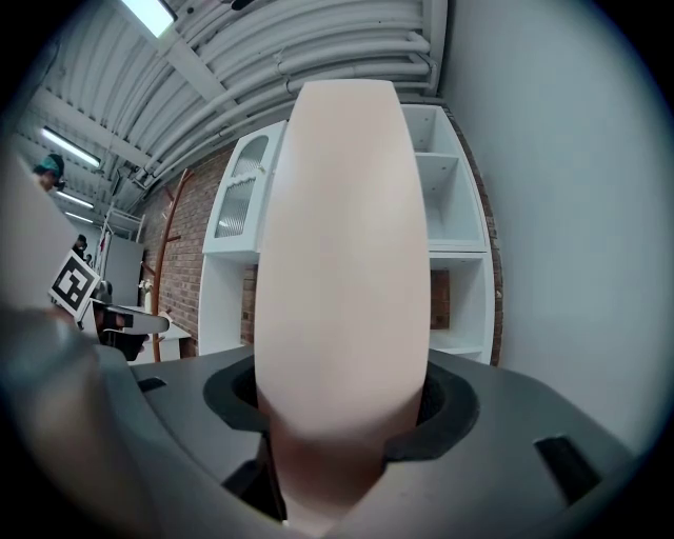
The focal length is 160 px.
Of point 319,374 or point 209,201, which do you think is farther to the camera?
point 209,201

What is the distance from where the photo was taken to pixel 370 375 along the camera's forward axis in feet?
0.208

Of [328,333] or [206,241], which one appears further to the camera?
[206,241]

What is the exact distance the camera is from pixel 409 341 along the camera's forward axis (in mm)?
64

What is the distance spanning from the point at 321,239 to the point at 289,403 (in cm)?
8.1

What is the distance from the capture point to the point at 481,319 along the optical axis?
12.72 inches

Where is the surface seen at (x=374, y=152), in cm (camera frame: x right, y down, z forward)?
(2.0, -6.6, 7.9)

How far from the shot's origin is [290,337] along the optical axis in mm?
66

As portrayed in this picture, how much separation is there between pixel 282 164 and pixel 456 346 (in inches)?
22.84

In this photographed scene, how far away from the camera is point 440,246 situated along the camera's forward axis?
1.197ft

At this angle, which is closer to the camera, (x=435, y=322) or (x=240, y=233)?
(x=240, y=233)

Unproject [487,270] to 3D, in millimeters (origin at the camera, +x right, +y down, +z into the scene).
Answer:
(383, 9, 325)

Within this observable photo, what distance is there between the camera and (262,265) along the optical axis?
0.070 meters

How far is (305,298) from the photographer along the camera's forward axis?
0.225 ft

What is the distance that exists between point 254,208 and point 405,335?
1.927ft

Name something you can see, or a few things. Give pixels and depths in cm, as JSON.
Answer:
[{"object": "box", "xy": [342, 243], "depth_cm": 7.2}]

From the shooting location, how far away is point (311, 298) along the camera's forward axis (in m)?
0.069

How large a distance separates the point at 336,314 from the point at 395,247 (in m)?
0.040
